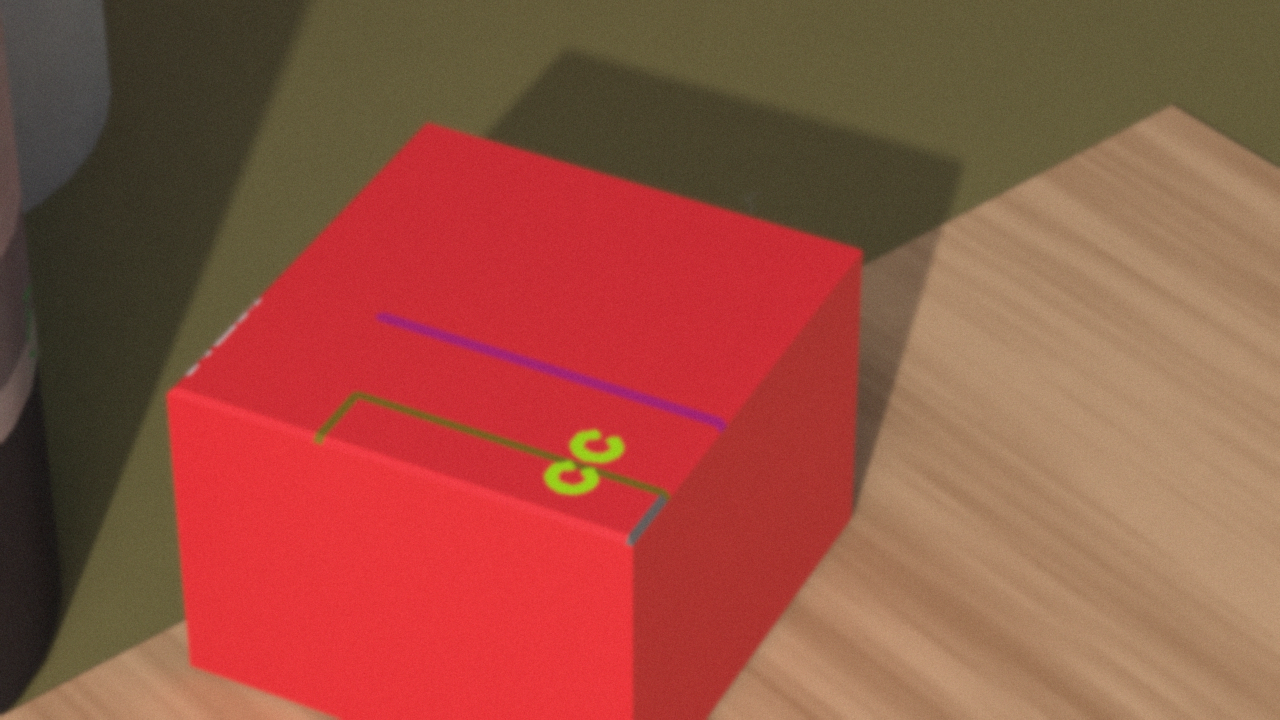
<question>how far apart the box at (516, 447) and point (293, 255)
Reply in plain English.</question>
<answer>It comes to 4.8 in.</answer>
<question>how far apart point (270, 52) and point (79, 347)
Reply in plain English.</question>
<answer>It comes to 3.1 in.</answer>
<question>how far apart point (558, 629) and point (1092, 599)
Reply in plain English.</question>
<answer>It comes to 3.4 in.</answer>
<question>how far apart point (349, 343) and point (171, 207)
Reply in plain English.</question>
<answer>It comes to 4.5 in.</answer>
